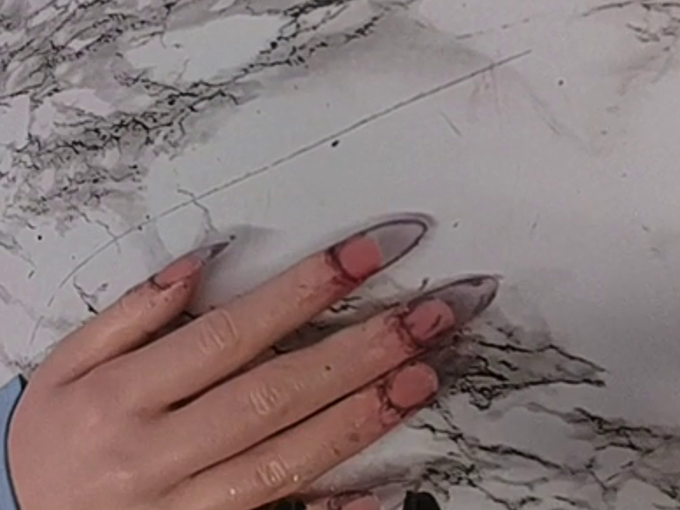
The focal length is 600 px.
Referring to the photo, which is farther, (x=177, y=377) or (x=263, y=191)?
(x=263, y=191)

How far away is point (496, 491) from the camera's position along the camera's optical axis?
0.453 ft

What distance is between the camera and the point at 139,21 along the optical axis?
225 millimetres

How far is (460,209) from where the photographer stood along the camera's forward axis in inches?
6.05

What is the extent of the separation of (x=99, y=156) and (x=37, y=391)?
9.4 cm

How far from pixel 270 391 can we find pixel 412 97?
88 mm

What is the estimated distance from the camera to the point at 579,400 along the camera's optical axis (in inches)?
5.23

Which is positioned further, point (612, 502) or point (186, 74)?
point (186, 74)

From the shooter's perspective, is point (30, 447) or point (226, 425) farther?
point (30, 447)

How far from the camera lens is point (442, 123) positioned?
16.0cm

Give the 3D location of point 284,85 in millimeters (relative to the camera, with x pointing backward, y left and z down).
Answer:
(-186, 18, -54)

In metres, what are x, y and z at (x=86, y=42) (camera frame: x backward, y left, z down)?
(-0.240, 0.113, -0.092)

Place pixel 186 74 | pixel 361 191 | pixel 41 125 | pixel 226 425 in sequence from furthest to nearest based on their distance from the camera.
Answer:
pixel 41 125 → pixel 186 74 → pixel 361 191 → pixel 226 425

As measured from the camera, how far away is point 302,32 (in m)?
0.19

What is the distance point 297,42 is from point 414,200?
69 mm

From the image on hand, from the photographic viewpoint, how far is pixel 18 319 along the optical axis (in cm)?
23.1

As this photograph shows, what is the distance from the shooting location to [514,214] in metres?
0.15

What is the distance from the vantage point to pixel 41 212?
0.23 meters

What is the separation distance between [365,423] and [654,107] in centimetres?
10.6

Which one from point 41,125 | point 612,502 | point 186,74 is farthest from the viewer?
point 41,125

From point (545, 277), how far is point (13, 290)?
21.3cm

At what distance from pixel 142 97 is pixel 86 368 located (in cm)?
10.3

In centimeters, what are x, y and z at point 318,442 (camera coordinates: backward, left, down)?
(-14.4, 0.5, 4.6)
